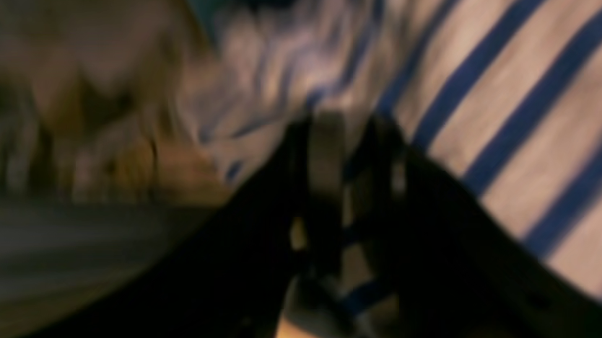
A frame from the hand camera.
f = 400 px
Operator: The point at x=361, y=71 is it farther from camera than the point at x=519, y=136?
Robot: Yes
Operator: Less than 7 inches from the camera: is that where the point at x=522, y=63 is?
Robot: Yes
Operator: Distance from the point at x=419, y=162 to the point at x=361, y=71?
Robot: It comes to 4.1 inches.
